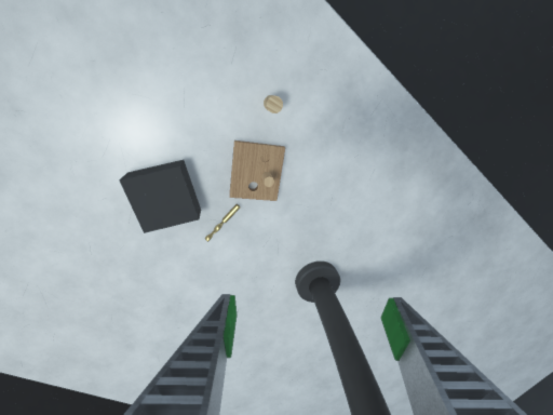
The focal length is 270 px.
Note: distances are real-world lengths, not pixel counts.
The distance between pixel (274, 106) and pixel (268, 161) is 86 mm.
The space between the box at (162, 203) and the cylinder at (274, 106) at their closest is 145 mm.
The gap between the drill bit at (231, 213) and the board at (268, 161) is 13 mm.
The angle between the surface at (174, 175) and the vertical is 90°.
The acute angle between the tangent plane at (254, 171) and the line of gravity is 90°.
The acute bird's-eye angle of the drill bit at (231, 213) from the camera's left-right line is 46°.
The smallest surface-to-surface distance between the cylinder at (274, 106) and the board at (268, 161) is 49 mm.
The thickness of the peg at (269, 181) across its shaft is 16 mm.
